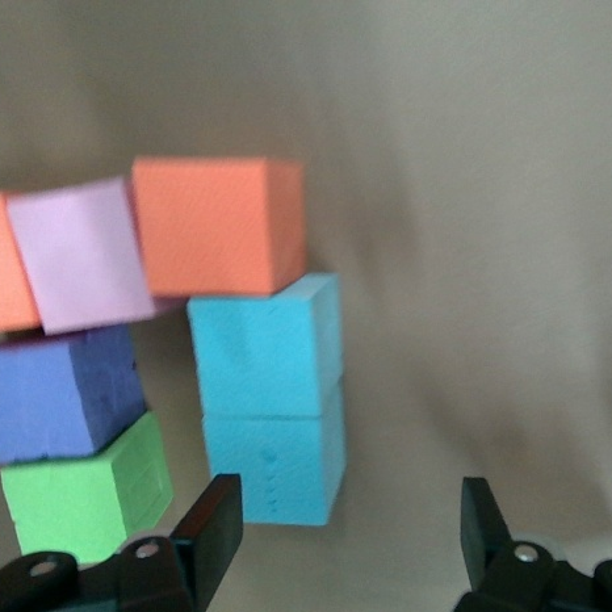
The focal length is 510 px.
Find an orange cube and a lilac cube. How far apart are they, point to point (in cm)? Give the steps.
Orange cube: at (216, 222), depth ≈ 22.3 cm
Lilac cube: at (79, 252), depth ≈ 23.4 cm
Gap across the image ≈ 6.8 cm
Depth gap = 23.4 − 22.3 = 1.1 cm
Distance = √(gap across the image² + depth gap²) = √(6.8² + 1.1²) = 6.9 cm
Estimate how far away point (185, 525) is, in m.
0.124
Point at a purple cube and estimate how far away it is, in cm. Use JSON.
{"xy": [49, 392], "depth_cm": 25.4}
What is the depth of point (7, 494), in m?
0.266
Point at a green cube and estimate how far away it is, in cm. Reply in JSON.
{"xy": [84, 490], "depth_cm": 26.6}
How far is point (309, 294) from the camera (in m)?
0.235
